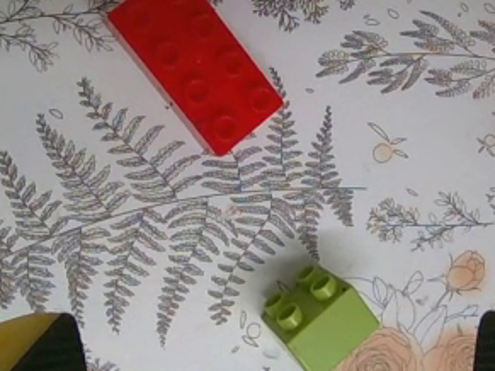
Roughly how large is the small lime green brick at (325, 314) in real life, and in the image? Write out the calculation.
Actual span ~ 3.1 cm
Endpoints: (286, 346), (356, 289)
Apparent span = sqrt((356 - 286)**2 + (346 - 289)**2) = 90 px
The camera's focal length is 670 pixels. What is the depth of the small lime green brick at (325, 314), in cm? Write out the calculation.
Depth = focal length * actual span / apparent span = 670 * 3.1 / 90 = 23.1 cm
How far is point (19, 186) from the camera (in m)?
0.233
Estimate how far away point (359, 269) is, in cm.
27.0
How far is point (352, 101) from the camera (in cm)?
27.0
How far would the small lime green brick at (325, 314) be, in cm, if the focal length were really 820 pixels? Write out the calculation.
Depth = focal length * actual span / apparent span = 820 * 3.1 / 90 = 28.2 cm
